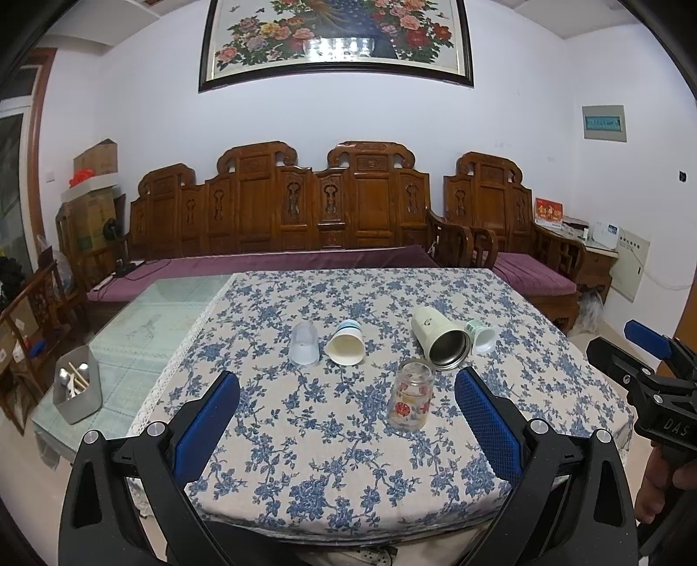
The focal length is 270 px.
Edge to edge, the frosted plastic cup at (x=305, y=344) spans six centimetres.
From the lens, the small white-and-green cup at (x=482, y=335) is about fifty-two centimetres away.
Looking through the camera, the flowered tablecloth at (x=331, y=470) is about thirty-one centimetres away.
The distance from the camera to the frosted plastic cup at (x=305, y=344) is forty-nine centimetres.
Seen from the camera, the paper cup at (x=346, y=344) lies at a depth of fifty centimetres.
